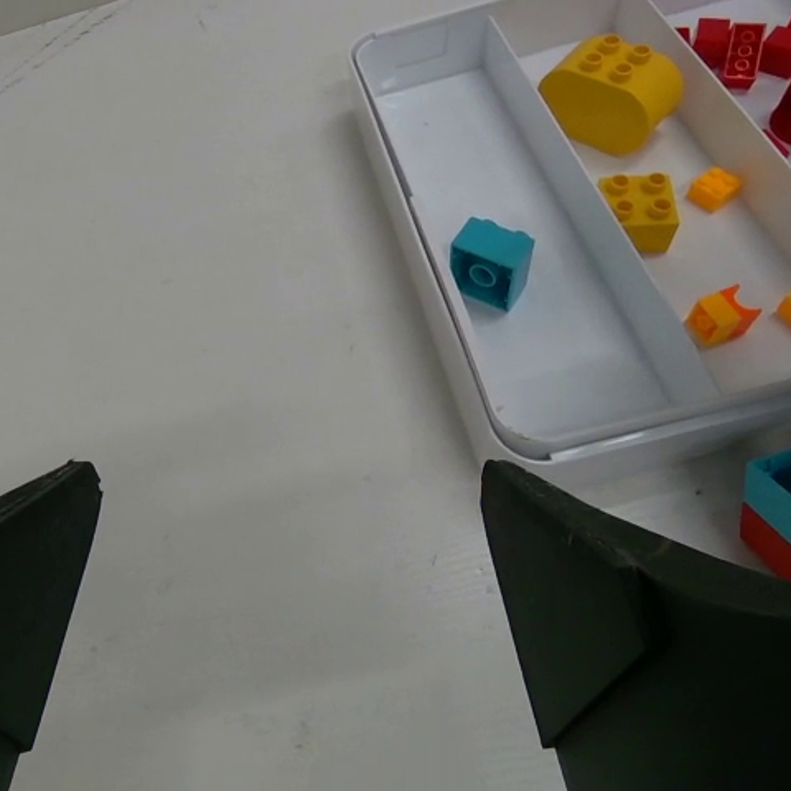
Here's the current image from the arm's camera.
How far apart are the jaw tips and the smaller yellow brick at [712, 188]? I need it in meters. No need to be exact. 0.28
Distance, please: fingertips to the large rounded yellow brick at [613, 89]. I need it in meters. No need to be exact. 0.28
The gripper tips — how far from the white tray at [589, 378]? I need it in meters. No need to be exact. 0.18
